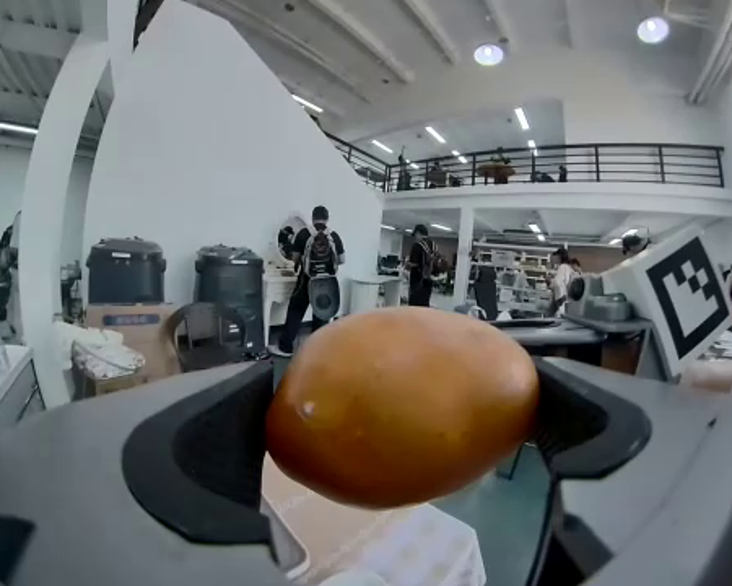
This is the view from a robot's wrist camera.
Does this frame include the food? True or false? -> true
